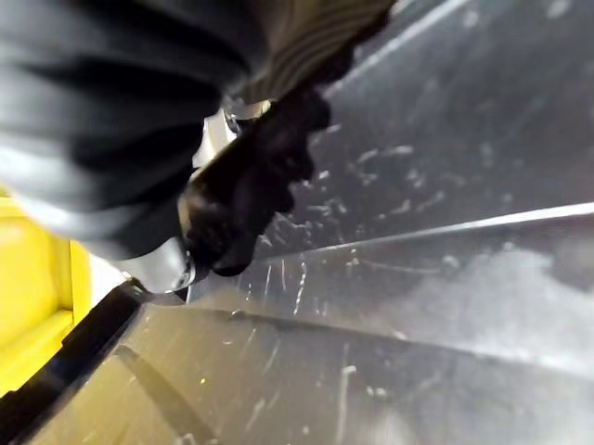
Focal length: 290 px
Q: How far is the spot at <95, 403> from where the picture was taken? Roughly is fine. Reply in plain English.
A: The spot at <95, 403> lies at roughly 11 cm from the camera.
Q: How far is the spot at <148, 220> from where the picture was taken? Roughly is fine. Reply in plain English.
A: The spot at <148, 220> lies at roughly 7 cm from the camera.
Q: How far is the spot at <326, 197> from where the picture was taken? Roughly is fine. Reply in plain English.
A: The spot at <326, 197> lies at roughly 8 cm from the camera.
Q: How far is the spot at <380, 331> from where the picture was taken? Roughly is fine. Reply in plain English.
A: The spot at <380, 331> lies at roughly 6 cm from the camera.
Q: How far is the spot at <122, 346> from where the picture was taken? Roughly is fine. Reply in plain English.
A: The spot at <122, 346> lies at roughly 12 cm from the camera.
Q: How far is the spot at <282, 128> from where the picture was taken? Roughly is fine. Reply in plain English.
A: The spot at <282, 128> lies at roughly 7 cm from the camera.
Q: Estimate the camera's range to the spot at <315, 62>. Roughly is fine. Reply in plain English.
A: The distance from the camera to the spot at <315, 62> comes out to 7 cm.
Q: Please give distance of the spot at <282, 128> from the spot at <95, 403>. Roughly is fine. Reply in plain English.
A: The segment joining the spot at <282, 128> and the spot at <95, 403> has a length of 12 cm.
